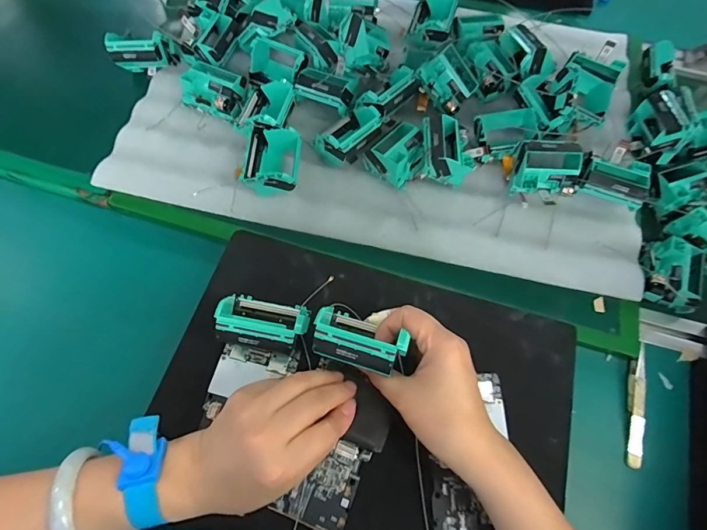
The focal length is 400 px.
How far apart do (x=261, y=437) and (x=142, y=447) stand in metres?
0.09

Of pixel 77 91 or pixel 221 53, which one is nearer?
pixel 221 53

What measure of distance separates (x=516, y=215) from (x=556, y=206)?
48 millimetres

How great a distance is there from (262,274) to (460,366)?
203 millimetres

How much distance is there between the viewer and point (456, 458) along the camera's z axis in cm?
26.9

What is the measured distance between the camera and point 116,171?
45.7cm

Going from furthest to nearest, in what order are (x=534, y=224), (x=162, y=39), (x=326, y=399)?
(x=162, y=39), (x=534, y=224), (x=326, y=399)

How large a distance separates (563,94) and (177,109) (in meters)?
0.45

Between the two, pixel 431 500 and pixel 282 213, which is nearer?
pixel 431 500

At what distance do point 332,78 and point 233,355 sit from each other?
32.3 centimetres

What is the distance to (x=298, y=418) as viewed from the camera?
0.27m

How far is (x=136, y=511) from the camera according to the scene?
263mm

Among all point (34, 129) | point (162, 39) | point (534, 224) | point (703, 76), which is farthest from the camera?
point (34, 129)

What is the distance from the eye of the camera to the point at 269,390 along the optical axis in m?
0.28

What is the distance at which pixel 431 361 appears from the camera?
11.13 inches

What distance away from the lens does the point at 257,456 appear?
244 mm

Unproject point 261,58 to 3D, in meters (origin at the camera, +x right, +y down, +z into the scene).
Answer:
(-0.114, -0.254, 0.491)

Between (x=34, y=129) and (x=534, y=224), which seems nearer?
(x=534, y=224)

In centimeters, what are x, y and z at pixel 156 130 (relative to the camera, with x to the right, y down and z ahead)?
(-23.8, -16.2, 48.1)

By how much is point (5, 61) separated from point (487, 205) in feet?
2.86

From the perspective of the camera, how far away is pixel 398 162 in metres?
0.43

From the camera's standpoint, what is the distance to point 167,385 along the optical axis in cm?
33.4

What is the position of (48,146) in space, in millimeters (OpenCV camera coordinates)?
(-652, -252, 850)
